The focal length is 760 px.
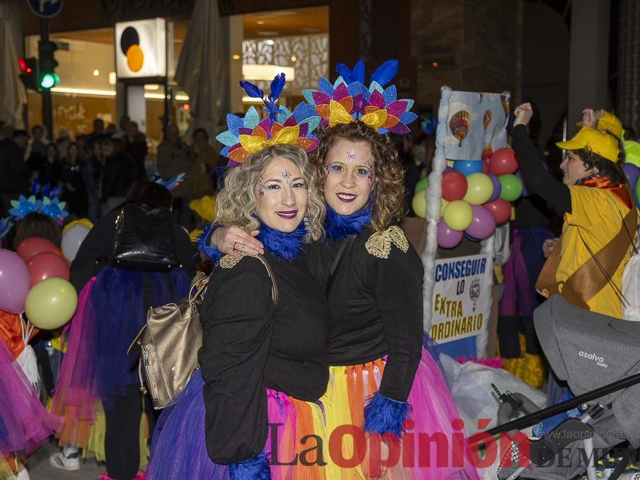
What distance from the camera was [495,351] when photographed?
6276 millimetres

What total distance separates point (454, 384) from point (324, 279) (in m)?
2.65

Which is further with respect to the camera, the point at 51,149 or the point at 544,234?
the point at 51,149

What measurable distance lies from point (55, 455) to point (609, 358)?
352 centimetres

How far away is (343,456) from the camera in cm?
284

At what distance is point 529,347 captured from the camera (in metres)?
6.58

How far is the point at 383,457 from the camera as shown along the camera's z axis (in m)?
2.92

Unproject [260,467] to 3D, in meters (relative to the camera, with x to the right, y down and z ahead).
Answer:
(-0.20, 0.74, 2.48)

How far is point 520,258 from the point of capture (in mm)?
6713

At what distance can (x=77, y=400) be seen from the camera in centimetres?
460

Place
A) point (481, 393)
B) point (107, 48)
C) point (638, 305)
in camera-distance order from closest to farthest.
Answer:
1. point (638, 305)
2. point (481, 393)
3. point (107, 48)

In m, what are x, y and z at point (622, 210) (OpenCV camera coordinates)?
(1.72, -0.17, 4.29)

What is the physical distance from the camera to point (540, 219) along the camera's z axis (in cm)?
695

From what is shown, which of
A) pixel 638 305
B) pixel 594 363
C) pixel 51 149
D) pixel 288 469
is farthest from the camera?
pixel 51 149

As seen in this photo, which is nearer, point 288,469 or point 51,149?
point 288,469

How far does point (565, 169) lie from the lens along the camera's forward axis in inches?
178

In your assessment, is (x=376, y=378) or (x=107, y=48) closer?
(x=376, y=378)

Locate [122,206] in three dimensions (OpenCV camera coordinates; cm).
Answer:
(-123, -21, 471)

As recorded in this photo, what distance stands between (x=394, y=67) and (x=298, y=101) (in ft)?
48.2

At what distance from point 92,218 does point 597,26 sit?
8991 mm

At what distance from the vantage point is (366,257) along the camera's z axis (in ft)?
9.21

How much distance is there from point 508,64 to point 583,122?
34.5 feet

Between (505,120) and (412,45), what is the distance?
30.7ft
